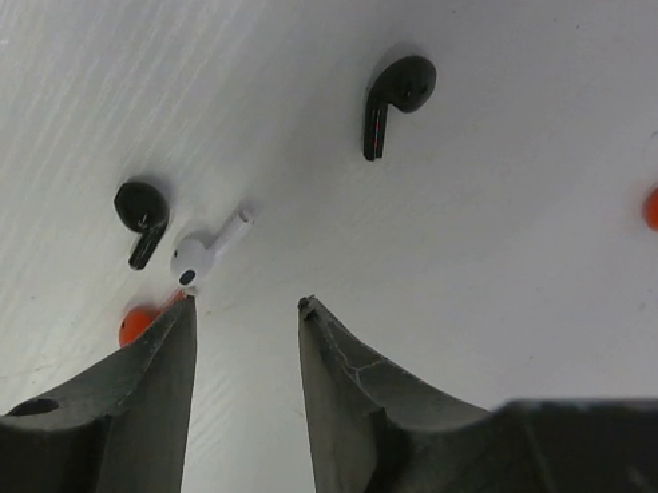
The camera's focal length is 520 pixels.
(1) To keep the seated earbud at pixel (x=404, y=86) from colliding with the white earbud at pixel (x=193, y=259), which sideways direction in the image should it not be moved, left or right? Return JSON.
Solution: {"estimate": "left"}
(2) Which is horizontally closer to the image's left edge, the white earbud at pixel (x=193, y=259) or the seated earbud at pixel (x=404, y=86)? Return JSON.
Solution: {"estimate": "the white earbud"}
